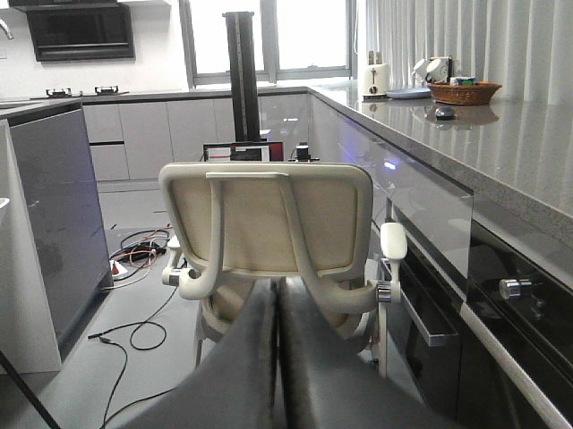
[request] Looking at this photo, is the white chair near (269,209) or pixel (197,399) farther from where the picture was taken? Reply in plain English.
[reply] I'd go with the white chair near (269,209).
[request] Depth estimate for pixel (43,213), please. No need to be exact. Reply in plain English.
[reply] It's about 1.6 meters away.
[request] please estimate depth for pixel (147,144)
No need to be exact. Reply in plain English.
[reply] Roughly 3.9 meters.
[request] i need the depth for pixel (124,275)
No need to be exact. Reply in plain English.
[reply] That's 2.3 meters.
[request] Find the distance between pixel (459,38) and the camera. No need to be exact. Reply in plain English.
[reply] About 2.3 meters.
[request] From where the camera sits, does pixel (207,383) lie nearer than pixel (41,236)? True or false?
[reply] True
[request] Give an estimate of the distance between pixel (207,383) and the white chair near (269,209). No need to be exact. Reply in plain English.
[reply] Approximately 0.8 meters.
